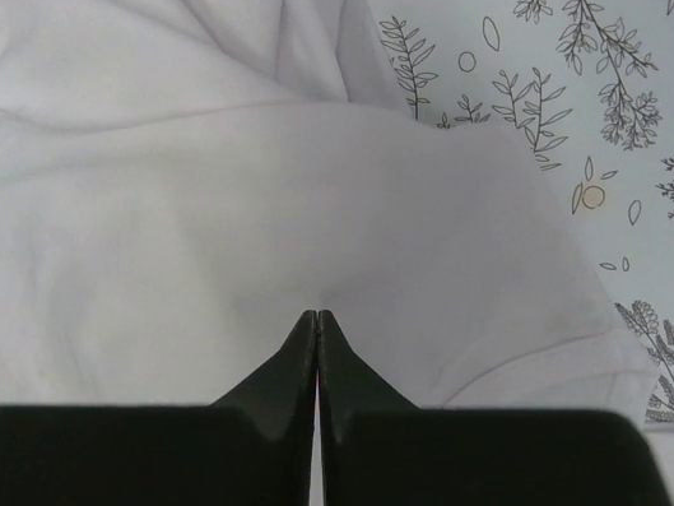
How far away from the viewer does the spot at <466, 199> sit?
approx. 17.0 cm
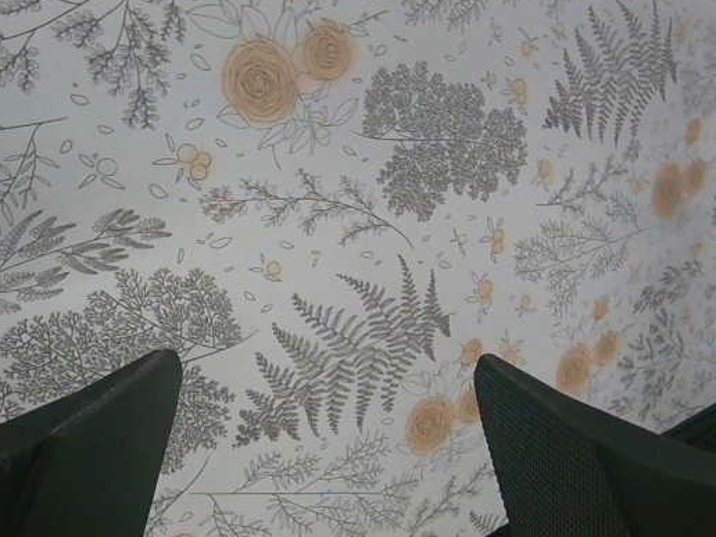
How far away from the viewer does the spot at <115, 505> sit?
approx. 10.3 cm
